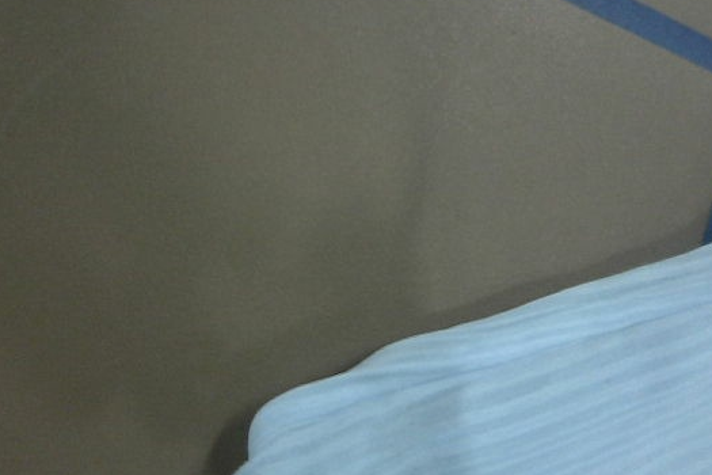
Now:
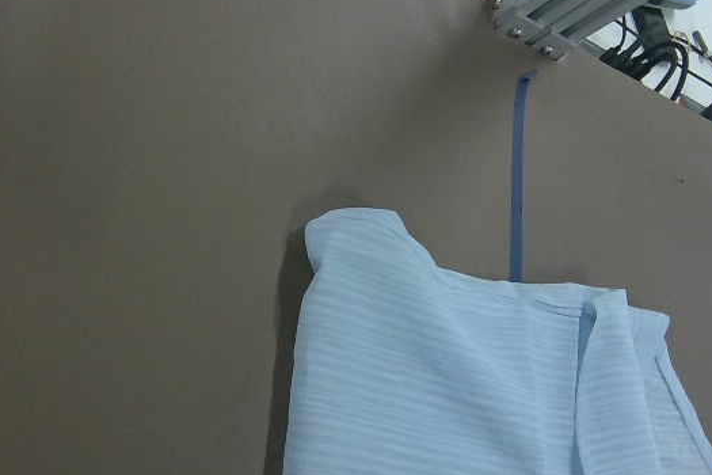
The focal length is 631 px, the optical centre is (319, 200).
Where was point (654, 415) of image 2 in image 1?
out of view
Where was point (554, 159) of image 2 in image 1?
out of view
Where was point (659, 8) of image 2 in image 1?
out of view
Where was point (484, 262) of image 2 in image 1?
out of view
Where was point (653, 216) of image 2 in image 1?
out of view
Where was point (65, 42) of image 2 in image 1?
out of view
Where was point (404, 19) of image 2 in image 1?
out of view
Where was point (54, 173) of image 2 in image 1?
out of view
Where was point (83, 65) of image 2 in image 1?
out of view
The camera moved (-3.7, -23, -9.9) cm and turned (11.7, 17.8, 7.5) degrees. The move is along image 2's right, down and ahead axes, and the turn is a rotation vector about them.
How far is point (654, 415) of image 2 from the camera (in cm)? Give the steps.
In image 1: out of view, so can't triangulate
Depth by eye ≈ 43.5 cm
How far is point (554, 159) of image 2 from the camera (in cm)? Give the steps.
In image 1: out of view, so can't triangulate
Depth by eye ≈ 45.9 cm
